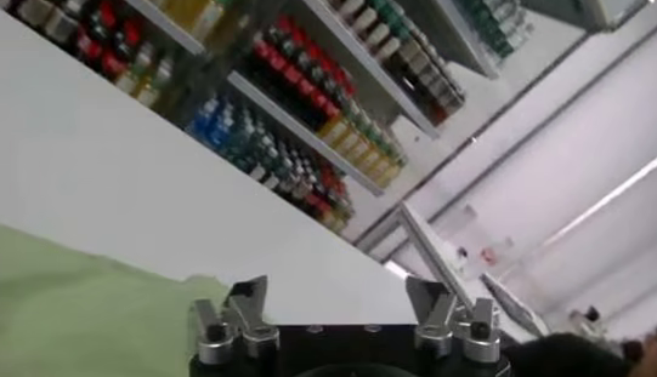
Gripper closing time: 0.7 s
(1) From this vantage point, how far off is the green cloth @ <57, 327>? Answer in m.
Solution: 0.23 m.
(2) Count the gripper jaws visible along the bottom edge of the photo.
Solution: There are two gripper jaws visible.
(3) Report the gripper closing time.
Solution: The gripper closing time is 0.7 s.
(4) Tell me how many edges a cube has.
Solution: A cube has 12 edges.
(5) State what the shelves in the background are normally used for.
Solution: Storing or displaying items
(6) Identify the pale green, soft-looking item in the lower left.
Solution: It looks like a piece of cloth.
